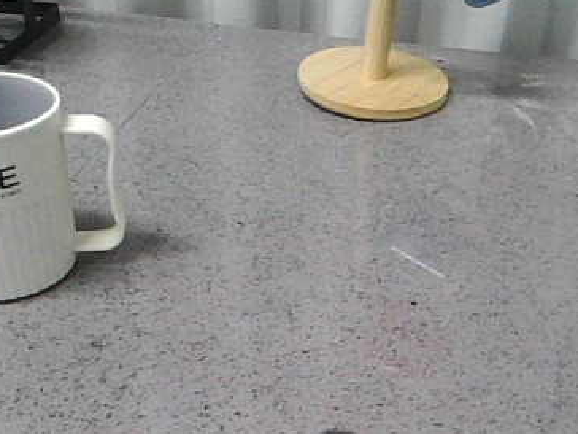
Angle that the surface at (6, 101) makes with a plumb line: 6°
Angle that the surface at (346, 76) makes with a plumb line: 89°
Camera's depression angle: 32°
